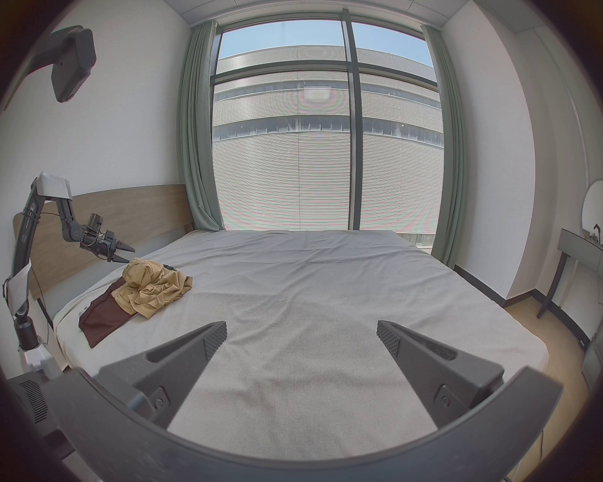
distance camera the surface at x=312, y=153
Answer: 1.403 metres from the camera.
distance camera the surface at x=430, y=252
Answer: 1.481 metres from the camera.
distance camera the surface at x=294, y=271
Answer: 0.737 metres from the camera.
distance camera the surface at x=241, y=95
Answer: 1.210 metres from the camera.
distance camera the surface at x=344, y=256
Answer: 0.874 metres from the camera.
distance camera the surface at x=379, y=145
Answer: 1.250 metres from the camera.
